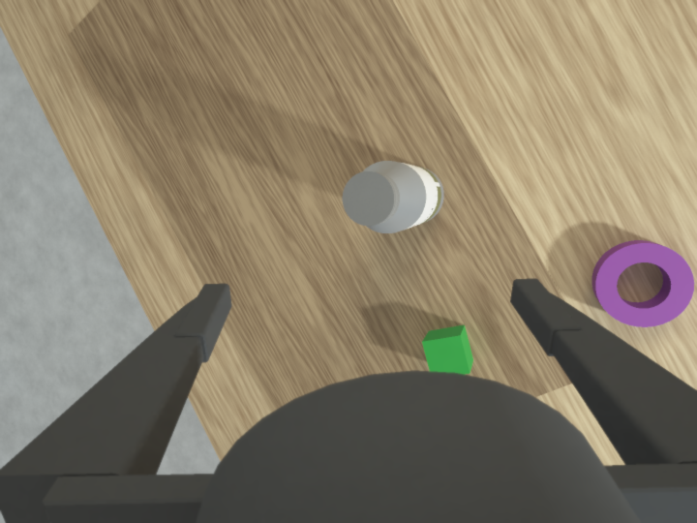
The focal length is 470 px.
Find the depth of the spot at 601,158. The depth is 33.5 cm.
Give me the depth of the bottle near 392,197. It's about 25.6 cm away.
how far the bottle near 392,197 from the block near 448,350 That's roughly 15.5 cm.
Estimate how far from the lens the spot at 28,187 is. Around 142.0 cm.
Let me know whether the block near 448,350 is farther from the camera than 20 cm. Yes.
